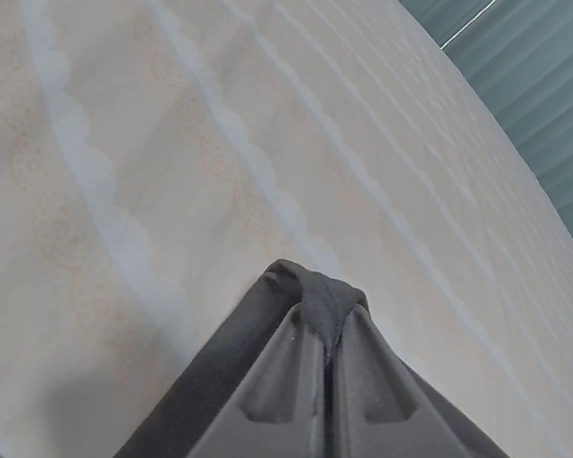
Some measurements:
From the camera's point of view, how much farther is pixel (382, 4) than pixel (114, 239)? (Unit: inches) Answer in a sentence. From the viewpoint, pixel (382, 4) is farther than pixel (114, 239) by approximately 19.2 inches.
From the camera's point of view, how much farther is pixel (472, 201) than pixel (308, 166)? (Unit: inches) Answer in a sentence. From the viewpoint, pixel (472, 201) is farther than pixel (308, 166) by approximately 5.5 inches.
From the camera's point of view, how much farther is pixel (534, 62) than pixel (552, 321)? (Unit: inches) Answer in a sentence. From the viewpoint, pixel (534, 62) is farther than pixel (552, 321) by approximately 21.6 inches.
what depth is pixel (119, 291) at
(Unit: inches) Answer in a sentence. The depth of pixel (119, 291) is 3.9 inches.
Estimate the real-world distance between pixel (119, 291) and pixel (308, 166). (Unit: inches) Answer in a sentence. A string stretched from pixel (119, 291) to pixel (308, 166) would measure 4.8 inches.
